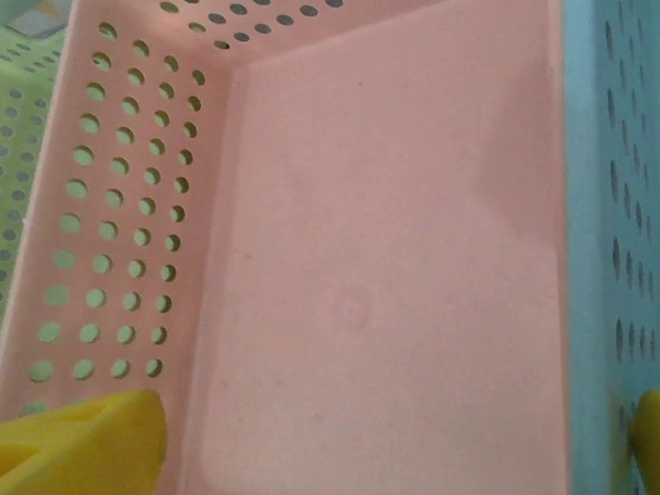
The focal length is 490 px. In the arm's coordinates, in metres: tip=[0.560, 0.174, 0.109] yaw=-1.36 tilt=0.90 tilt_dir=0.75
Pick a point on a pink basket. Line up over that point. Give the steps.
Pink basket: pixel (307, 245)
Going straight down, the gripper lands at: (519, 397)
Gap right in the picture: about -0.084 m
Gap up in the picture: about 0.058 m
Picture right, in the arm's axes = (cos(yaw), sin(yaw)) = (cos(-1.36), sin(-1.36)) = (0.209, -0.978)
Picture up, in the arm's axes = (-sin(yaw), cos(yaw)) = (0.978, 0.209)
Move = gap right * picture right + gap up * picture up = -0.084 * (0.209, -0.978) + 0.058 * (0.978, 0.209) = (0.039, 0.094) m
Goal = tip + move = (0.560, 0.174) + (0.039, 0.094) = (0.599, 0.268) m
Length of the move = sqrt(0.039^2 + 0.094^2) = 0.102 m
Lined up before the move (within 0.02 m)? 0.102 >= 0.02, so no
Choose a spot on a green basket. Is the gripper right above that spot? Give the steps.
Green basket: pixel (24, 62)
Going straight down, the gripper lands at: (519, 397)
Gap right in the picture: about -0.327 m
Gap up in the picture: about 0.216 m
Picture right, in the arm's axes = (cos(yaw), sin(yaw)) = (cos(-1.36), sin(-1.36)) = (0.209, -0.978)
Picture up, in the arm's axes = (-sin(yaw), cos(yaw)) = (0.978, 0.209)
Move = gap right * picture right + gap up * picture up = -0.327 * (0.209, -0.978) + 0.216 * (0.978, 0.209) = (0.143, 0.365) m
Goal = tip + move = (0.560, 0.174) + (0.143, 0.365) = (0.703, 0.539) m
Length of the move = sqrt(0.143^2 + 0.365^2) = 0.392 m
Lined up (within 0.02 m)? 0.392 >= 0.02, so no
